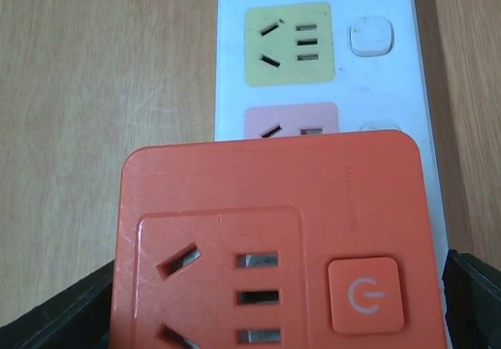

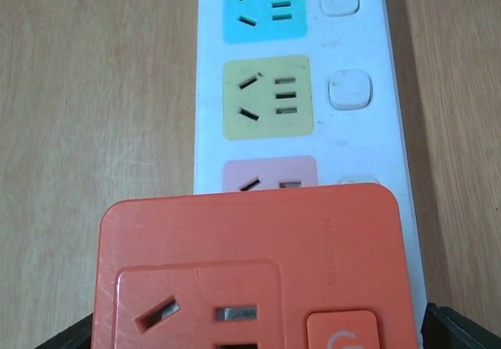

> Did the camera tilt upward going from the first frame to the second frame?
yes
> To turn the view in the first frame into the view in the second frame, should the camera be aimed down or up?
up
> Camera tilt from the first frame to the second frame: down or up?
up
